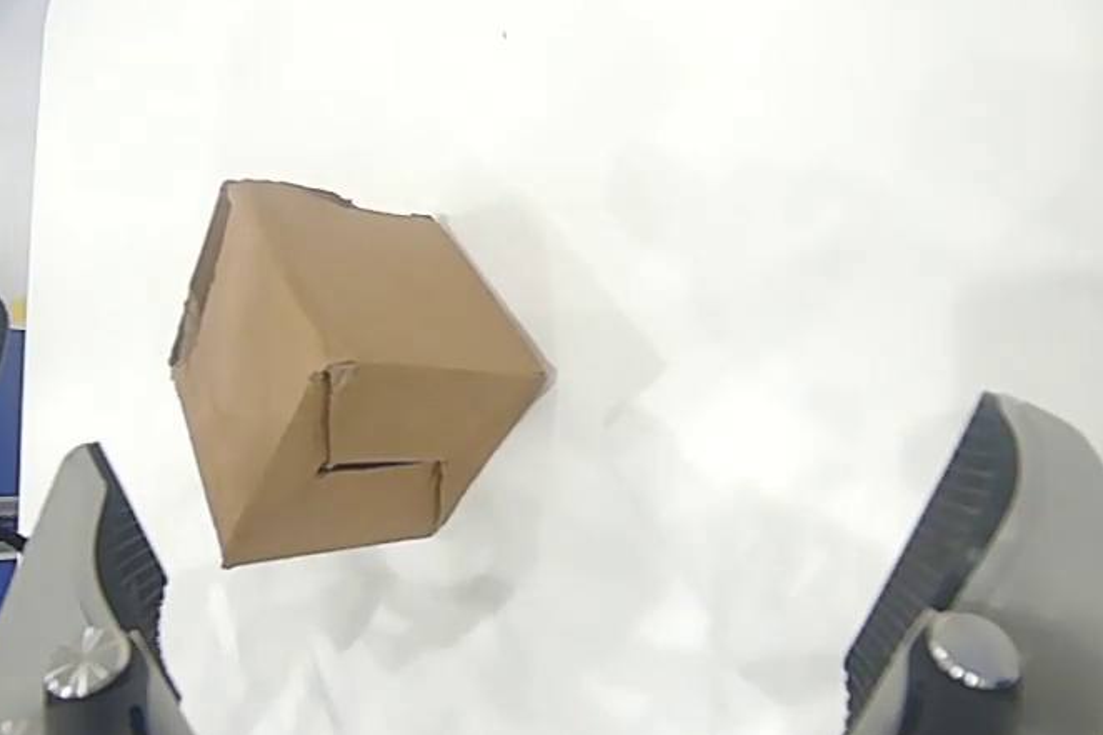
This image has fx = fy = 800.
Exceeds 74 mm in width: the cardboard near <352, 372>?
Yes

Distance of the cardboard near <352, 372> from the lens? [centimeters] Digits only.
19.9

